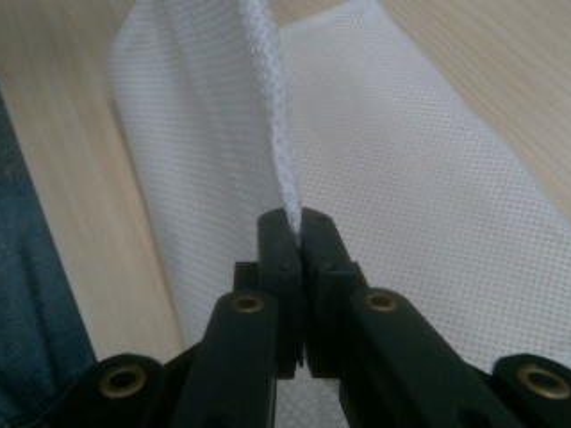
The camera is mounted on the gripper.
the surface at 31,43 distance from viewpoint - 0.296 m
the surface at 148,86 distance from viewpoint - 0.232 m
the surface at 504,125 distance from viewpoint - 0.277 m
